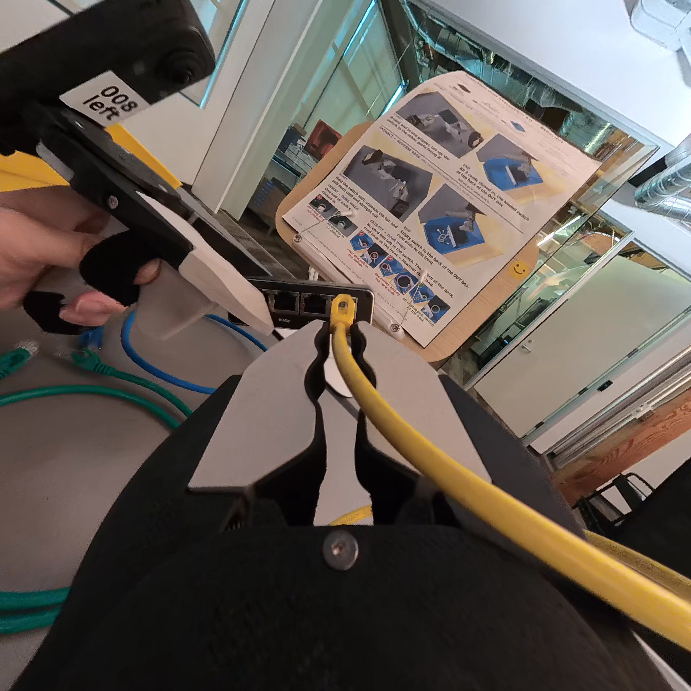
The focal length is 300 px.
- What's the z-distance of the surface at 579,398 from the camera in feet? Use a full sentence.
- The distance from the camera to the surface at 579,398 is 11.4ft.
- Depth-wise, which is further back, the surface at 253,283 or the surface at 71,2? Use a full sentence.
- Between the surface at 253,283 and the surface at 71,2, the more distant from the lens is the surface at 71,2.
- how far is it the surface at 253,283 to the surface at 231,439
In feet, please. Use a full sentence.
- Measured in 3D, the distance from the surface at 253,283 to the surface at 231,439 is 0.4ft.
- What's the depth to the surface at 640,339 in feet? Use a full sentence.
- From the look of it, the surface at 640,339 is 10.6ft from the camera.
